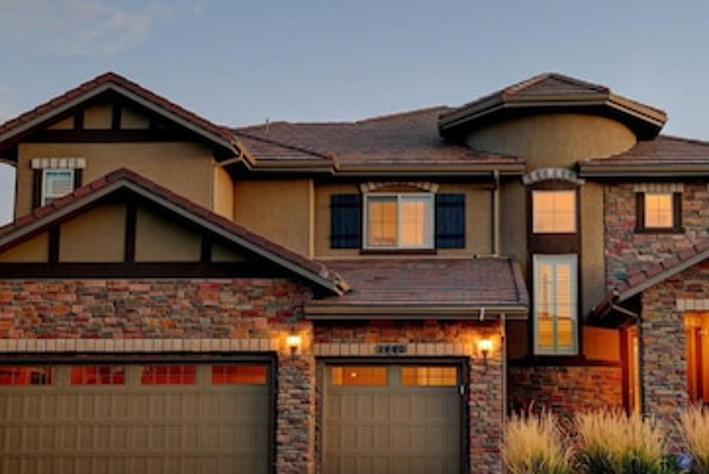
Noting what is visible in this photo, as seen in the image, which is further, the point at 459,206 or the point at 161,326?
the point at 459,206

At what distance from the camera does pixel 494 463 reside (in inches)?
550

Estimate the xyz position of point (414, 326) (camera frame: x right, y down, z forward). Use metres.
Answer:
(1.06, 1.57, 14.73)

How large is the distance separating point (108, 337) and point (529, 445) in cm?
781

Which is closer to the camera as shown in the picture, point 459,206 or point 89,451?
point 89,451

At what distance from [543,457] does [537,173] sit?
9.51 m

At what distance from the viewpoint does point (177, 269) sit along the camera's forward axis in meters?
15.1

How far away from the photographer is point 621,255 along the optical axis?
61.1ft

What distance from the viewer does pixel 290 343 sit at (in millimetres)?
14577

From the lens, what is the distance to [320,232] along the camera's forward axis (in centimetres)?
1911

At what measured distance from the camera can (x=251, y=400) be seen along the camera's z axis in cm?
1468

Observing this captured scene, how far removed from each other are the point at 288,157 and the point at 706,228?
9464 millimetres

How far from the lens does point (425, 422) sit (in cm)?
1441

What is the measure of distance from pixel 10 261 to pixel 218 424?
15.5 feet

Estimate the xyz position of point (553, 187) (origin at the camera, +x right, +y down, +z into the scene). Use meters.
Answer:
(4.55, -1.15, 19.06)

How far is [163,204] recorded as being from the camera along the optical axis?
14881 mm

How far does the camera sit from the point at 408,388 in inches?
576

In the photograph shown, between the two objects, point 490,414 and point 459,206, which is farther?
point 459,206

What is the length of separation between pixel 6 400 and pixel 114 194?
407cm

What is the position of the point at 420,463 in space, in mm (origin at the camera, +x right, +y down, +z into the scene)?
(1128, 3905, 14268)

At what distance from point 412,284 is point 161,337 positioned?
454cm
